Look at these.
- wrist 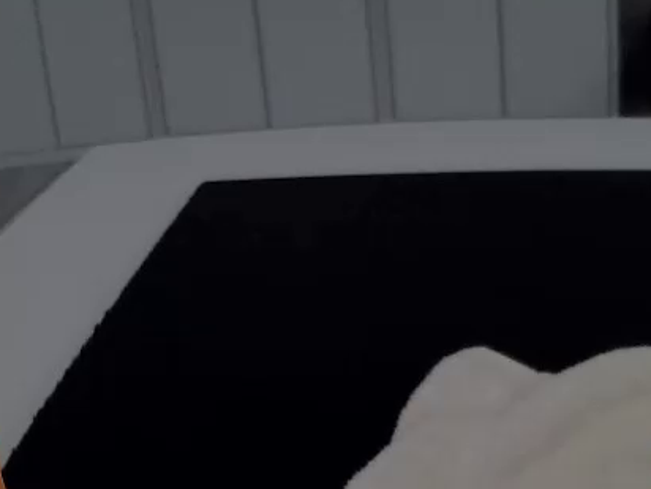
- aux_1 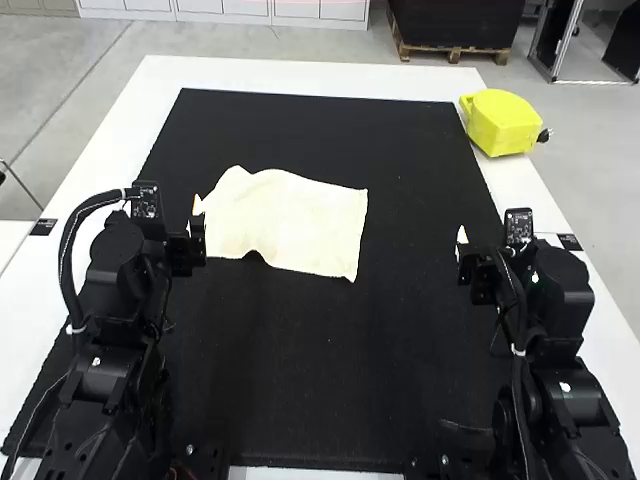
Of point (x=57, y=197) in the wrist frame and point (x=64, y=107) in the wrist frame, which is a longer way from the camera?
point (x=64, y=107) in the wrist frame
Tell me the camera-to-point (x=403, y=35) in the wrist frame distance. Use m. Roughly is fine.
3.5 meters
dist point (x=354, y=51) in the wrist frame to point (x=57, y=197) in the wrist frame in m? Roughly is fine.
2.7 meters
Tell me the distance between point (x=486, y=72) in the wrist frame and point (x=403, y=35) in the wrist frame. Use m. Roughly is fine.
0.4 meters
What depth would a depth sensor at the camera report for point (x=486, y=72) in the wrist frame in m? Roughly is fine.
3.5 meters
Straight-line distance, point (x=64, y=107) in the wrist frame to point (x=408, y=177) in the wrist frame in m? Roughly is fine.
3.2 meters
